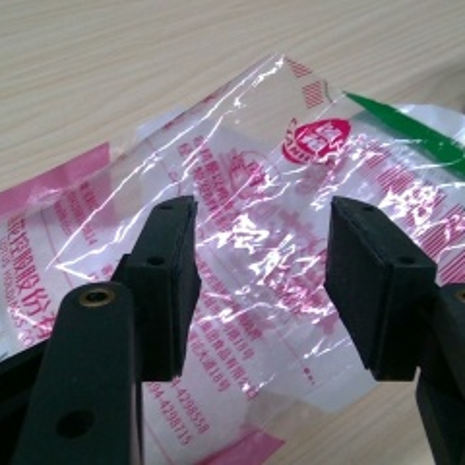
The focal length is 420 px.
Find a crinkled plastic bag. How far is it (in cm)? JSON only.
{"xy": [283, 144], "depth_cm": 16.3}
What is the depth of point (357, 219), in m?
0.093
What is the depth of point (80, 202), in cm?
14.2
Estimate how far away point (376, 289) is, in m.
0.079
